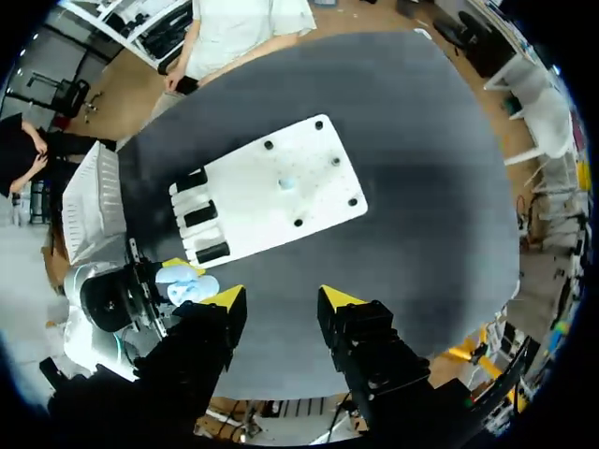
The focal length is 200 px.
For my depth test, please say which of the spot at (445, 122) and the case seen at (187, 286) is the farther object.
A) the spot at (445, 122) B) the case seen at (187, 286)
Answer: A
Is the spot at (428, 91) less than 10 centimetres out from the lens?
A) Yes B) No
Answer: B
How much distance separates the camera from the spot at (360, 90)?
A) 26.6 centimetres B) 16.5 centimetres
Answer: A
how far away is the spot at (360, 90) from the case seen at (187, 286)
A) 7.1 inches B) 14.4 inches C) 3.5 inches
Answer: B
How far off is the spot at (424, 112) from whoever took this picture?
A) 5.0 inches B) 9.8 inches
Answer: B
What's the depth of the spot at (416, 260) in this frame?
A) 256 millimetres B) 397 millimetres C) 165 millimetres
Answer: A
